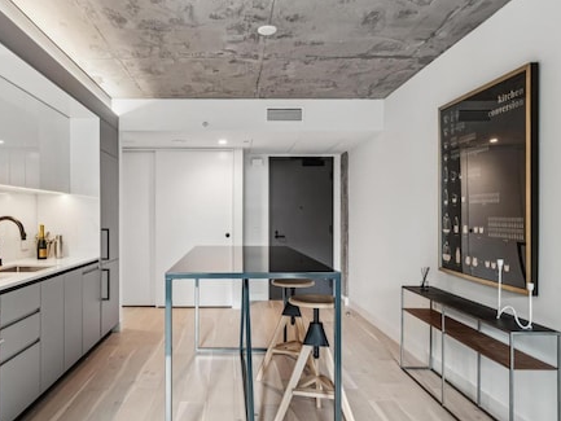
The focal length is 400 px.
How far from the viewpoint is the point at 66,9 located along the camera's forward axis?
232 cm

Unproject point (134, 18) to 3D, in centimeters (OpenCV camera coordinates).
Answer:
(-95, -123, 248)

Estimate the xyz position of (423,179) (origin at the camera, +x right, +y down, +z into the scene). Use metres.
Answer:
(1.19, -0.26, 3.55)

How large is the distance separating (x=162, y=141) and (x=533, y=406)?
13.7 ft

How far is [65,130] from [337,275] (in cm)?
289

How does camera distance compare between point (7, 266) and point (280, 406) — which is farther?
point (7, 266)

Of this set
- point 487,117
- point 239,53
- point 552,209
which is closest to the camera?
point 552,209

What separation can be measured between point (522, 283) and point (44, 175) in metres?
3.31

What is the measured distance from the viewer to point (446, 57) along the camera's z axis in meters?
3.22

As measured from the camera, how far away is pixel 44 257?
325 cm

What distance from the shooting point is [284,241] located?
6.03 m

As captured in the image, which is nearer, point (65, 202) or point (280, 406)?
point (280, 406)

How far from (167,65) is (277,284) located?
2037mm

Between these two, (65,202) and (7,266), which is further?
(65,202)

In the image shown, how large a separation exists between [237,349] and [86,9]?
2.94 metres

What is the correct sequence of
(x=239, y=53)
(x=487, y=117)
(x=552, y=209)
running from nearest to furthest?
(x=552, y=209) → (x=487, y=117) → (x=239, y=53)

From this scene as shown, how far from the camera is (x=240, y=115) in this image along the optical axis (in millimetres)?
4344

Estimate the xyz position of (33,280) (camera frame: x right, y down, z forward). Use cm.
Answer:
(-153, 43, 227)

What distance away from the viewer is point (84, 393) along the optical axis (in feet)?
8.57

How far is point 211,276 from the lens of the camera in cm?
181

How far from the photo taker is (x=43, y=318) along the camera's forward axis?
2.38 m

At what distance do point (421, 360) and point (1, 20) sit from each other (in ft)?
12.7

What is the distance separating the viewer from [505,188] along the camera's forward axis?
2476mm
